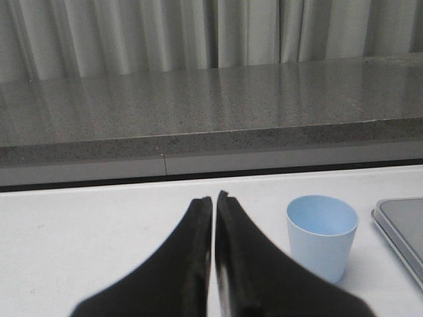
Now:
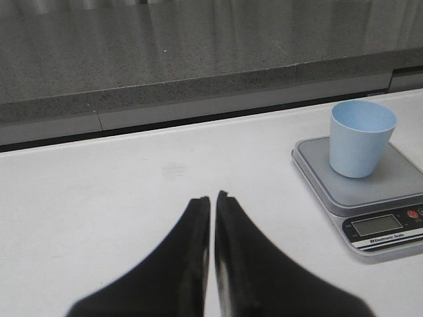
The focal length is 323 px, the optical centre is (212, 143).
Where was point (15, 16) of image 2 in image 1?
[101, 75]
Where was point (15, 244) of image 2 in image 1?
[70, 278]
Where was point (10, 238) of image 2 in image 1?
[66, 271]
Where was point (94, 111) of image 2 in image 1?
[161, 155]
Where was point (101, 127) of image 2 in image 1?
[166, 172]
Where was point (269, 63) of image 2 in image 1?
[343, 118]
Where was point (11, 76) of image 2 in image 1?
[92, 120]
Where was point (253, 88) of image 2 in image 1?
[325, 142]
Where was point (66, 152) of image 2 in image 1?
[130, 193]
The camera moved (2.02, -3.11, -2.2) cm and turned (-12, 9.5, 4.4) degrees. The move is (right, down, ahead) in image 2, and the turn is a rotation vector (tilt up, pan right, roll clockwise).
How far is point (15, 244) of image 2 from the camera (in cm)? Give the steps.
Same point in image 1: (70, 278)
Lens distortion: small
With the camera's turn undone = (70, 278) rotated by (12, -9.5, -4.4) degrees = (22, 224)
Disparity in y = 224 - 244 = -20 px
Pixels from centre = 224 - 143 = 81 px
Depth = (focal length * move down - pixels from centre * move ahead) / disparity = (323 * (-3.11) - 81 * (-2.2)) / (-20) = (-1004.53 - (-178.2)) / (-20) = -826.33 / (-20) = 41.3 cm
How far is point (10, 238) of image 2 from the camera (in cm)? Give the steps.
Same point in image 1: (66, 271)
Lens distortion: small
With the camera's turn undone = (66, 271) rotated by (12, -9.5, -4.4) degrees = (16, 218)
Disparity in y = 218 - 238 = -20 px
Pixels from centre = 218 - 143 = 75 px
Depth = (focal length * move down - pixels from centre * move ahead) / disparity = (323 * (-3.11) - 75 * (-2.2)) / (-20) = (-1004.53 - (-165)) / (-20) = -839.53 / (-20) = 42.0 cm
